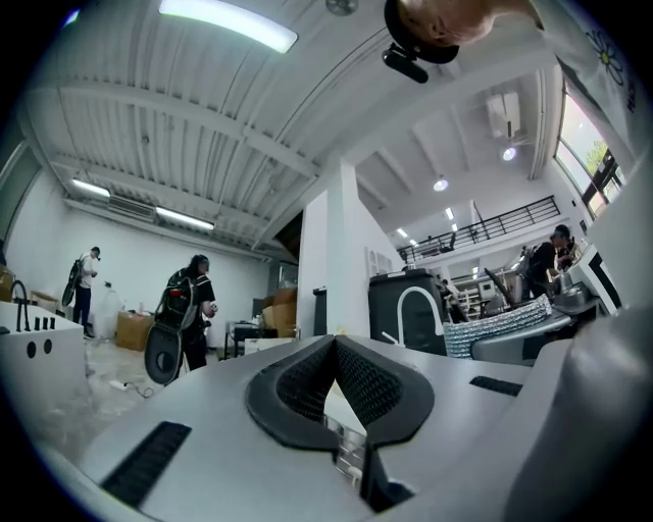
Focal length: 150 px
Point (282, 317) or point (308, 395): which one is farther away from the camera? Point (282, 317).
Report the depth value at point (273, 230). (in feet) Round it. 10 feet.
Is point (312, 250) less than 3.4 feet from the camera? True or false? False.
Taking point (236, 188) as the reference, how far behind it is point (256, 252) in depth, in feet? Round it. 5 feet.
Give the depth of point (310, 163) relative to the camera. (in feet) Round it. 6 feet.
